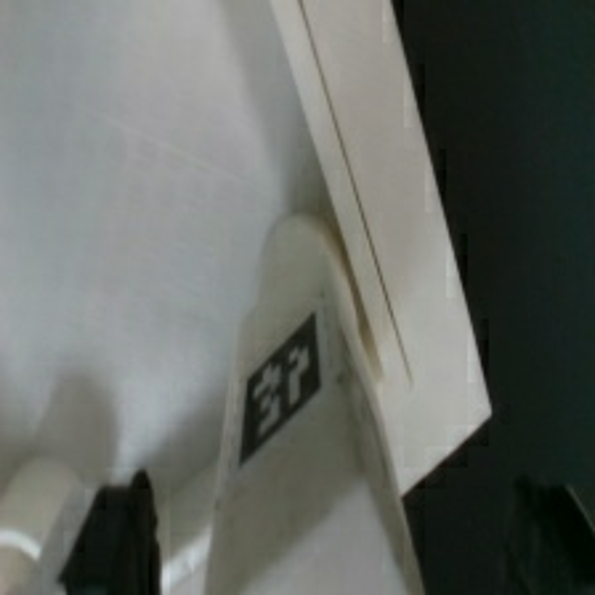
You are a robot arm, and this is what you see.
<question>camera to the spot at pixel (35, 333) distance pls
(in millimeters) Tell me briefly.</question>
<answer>About 158 mm from the camera.</answer>
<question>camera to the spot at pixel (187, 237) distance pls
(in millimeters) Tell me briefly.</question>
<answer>About 152 mm from the camera.</answer>
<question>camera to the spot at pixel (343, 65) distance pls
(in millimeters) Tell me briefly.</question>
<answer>About 116 mm from the camera.</answer>
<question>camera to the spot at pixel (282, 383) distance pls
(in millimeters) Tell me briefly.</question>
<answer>About 94 mm from the camera.</answer>
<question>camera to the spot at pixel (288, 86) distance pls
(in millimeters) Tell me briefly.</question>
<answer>About 143 mm from the camera.</answer>
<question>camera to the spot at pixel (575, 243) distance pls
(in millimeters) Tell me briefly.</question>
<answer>About 160 mm from the camera.</answer>
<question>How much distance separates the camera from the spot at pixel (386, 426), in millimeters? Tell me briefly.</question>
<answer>Approximately 141 mm.</answer>
